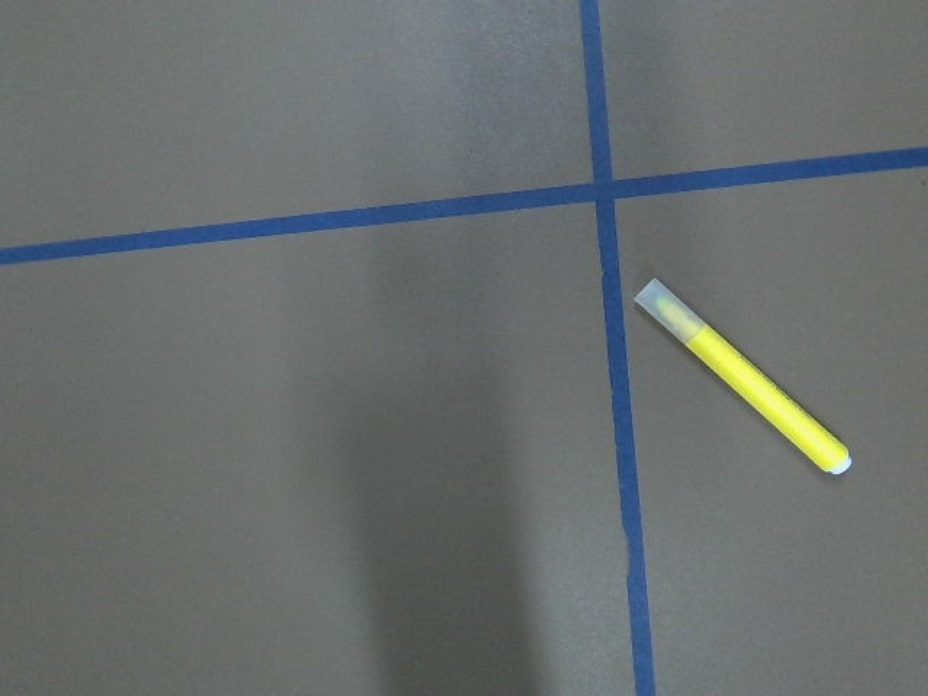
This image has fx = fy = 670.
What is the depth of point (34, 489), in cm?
40.1
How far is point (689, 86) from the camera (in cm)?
35.7
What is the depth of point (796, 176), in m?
0.349
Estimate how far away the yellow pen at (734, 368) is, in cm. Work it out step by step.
Real span ≈ 13.4 cm
Edge pixels: (644, 287), (845, 468)
Apparent span = √((845 − 644)² + (468 − 287)²) = 270 px
Depth = focal length × real span ÷ apparent span = 670 × 13.4 ÷ 270 = 33.3 cm
